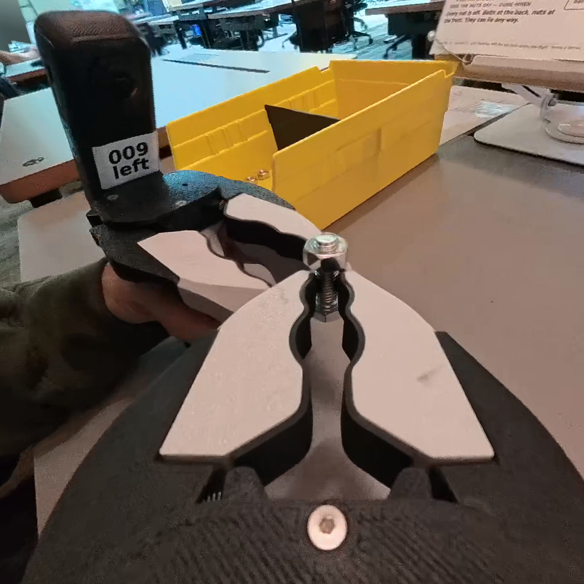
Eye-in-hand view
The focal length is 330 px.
(1) what is distance of the point at (237, 428) to the camera
Solution: about 7.0 cm
(2) So how far is the hex nut at pixel (325, 250) from the point at (251, 206)?
Solution: about 9.3 cm
(3) At what distance from the camera does the point at (96, 269) appear?
Solution: about 24.0 cm
(4) Tell me which of the yellow bin at pixel (359, 156) and the silver bolt at pixel (327, 295) is more distant from the lens.
Solution: the yellow bin
